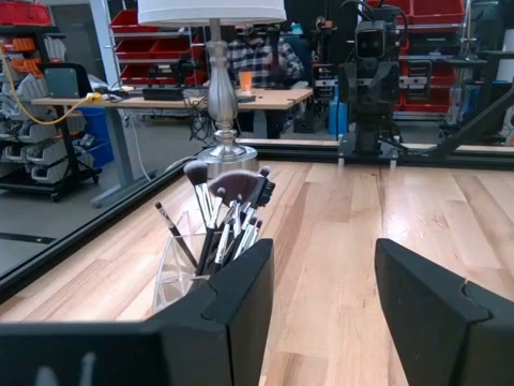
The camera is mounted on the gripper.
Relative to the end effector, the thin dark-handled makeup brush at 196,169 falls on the left.
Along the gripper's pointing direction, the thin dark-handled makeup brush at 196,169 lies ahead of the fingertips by 213 millimeters.
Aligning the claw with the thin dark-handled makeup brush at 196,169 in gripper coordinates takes 102 millimeters left and 30 millimeters down.
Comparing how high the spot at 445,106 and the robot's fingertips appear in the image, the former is higher.
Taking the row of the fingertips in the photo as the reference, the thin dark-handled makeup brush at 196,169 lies above it.
